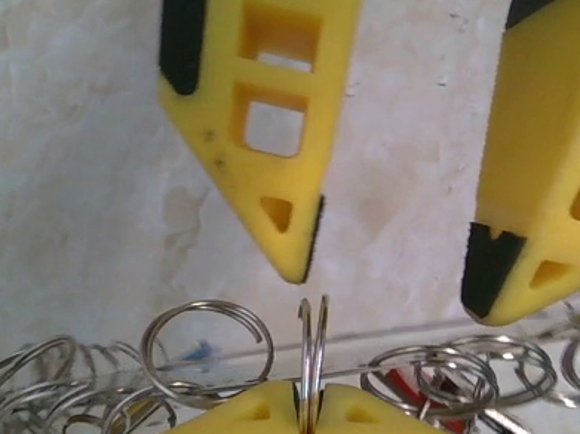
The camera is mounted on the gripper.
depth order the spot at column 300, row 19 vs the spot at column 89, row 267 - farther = The spot at column 89, row 267.
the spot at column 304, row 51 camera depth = 9.0 centimeters.
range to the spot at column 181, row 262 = 35.0 centimeters.
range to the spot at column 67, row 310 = 35.6 centimeters.
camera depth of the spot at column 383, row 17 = 36.3 centimeters.
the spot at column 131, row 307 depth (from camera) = 34.9 centimeters.
